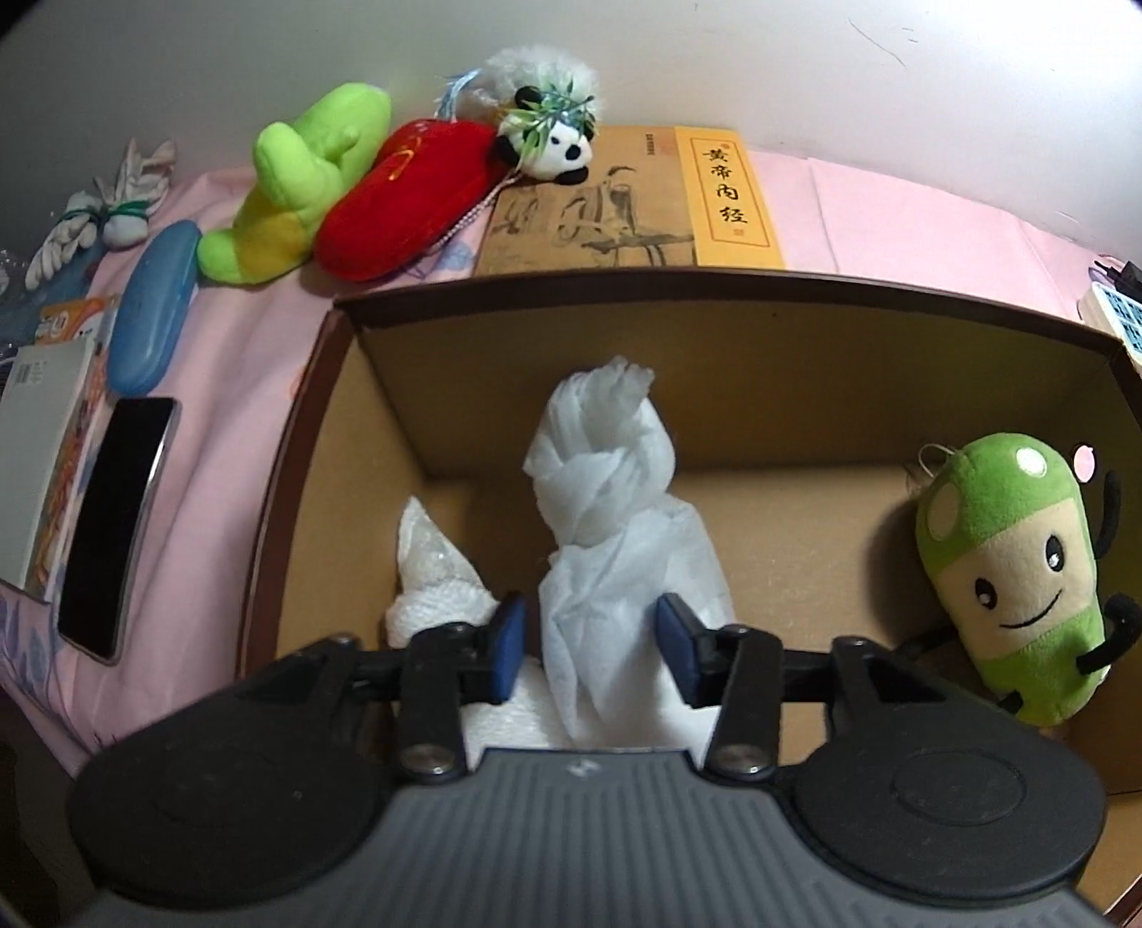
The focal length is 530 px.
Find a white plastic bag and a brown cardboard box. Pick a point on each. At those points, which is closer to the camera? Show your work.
White plastic bag: pixel (600, 455), depth ~ 15.3 cm
Brown cardboard box: pixel (799, 394), depth ~ 18.6 cm
Compare the depths: 15.3 < 18.6
Answer: white plastic bag
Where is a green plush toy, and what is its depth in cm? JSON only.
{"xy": [311, 162], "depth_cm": 26.1}
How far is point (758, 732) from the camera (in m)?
0.065
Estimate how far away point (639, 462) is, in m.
0.148
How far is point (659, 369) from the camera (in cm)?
17.3
